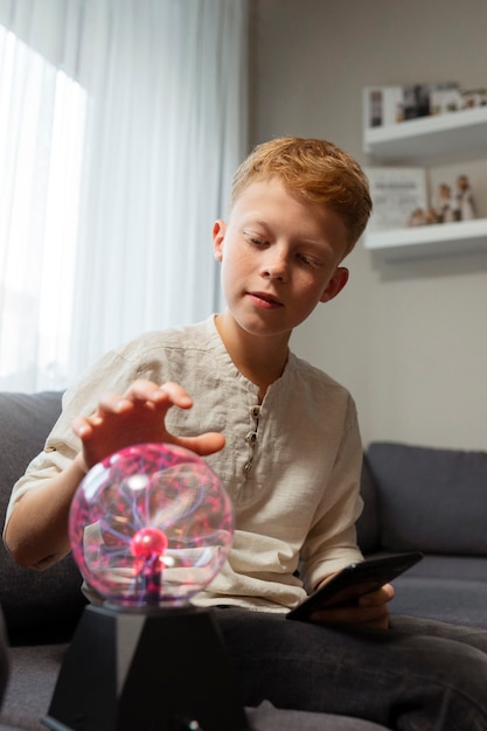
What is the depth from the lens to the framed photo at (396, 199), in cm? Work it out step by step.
Opposite edges: (394, 166), (394, 229)
Physical span across the line of sight ≈ 23.8 cm
Span in the image = 229 - 166 = 63 px
Focal length ≈ 800 px
Distance from the camera = focal length * physical span / span in the image = 800 * 23.8 / 63 = 302.2 cm
